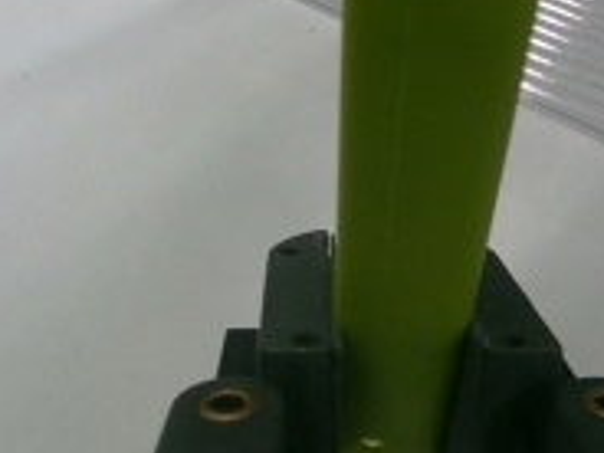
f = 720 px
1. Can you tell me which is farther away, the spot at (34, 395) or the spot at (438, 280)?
That would be the spot at (34, 395).
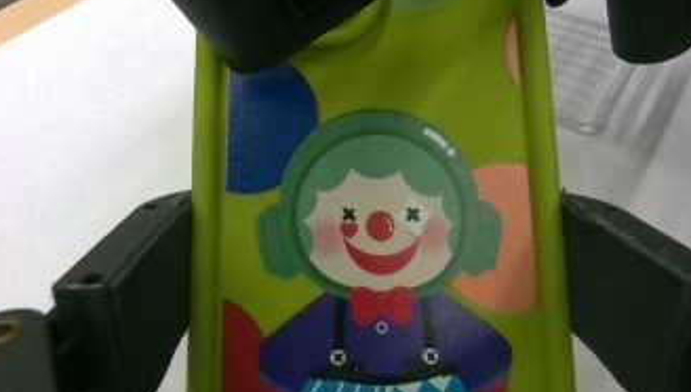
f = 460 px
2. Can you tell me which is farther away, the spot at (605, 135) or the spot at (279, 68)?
That would be the spot at (605, 135).
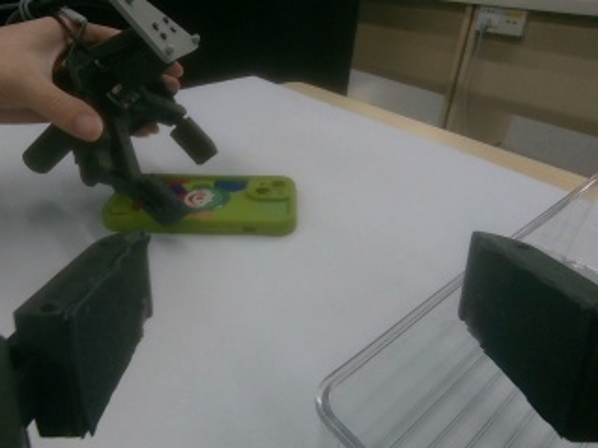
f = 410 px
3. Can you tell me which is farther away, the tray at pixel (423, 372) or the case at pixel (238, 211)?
That would be the case.
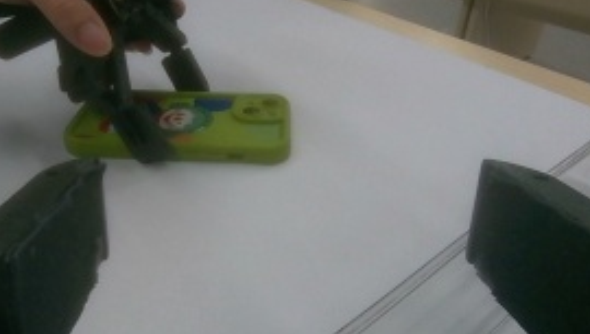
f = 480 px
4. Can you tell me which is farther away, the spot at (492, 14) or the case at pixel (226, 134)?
That would be the spot at (492, 14).
